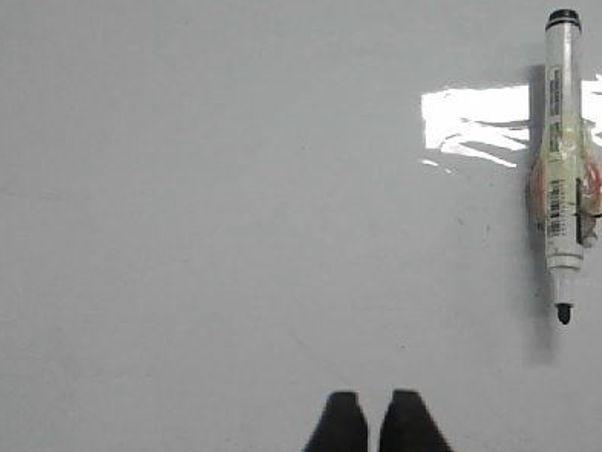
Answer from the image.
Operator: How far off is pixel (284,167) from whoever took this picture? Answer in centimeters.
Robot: 33.6
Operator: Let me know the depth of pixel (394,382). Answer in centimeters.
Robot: 29.7
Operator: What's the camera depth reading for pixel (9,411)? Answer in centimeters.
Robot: 31.0
